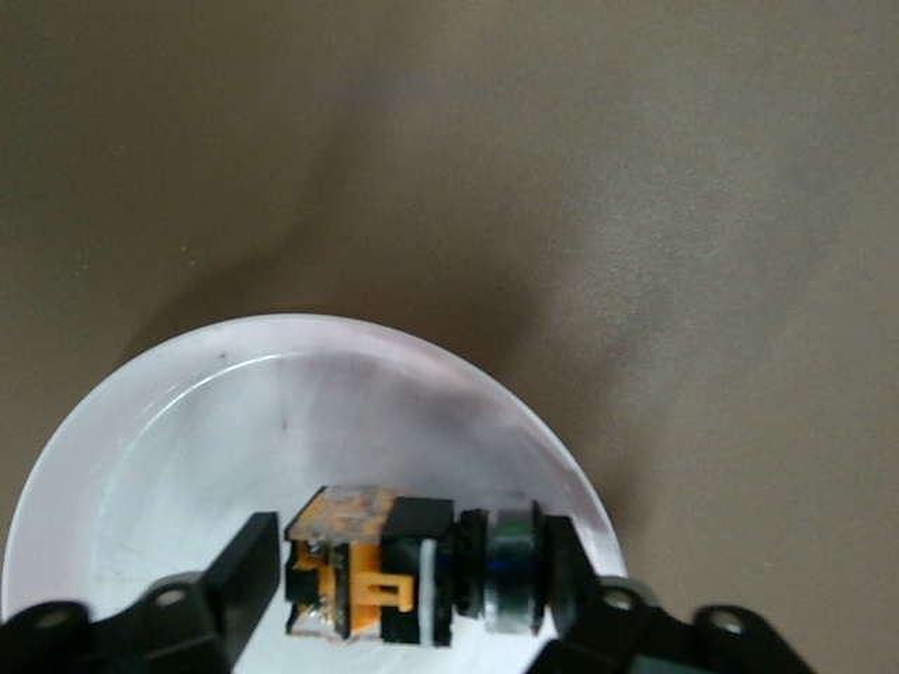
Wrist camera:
the white plate at pixel column 222, row 424 lateral offset: Left 6 cm.
up-down alignment to the white plate at pixel column 222, row 424, tool frame: Up 3 cm.
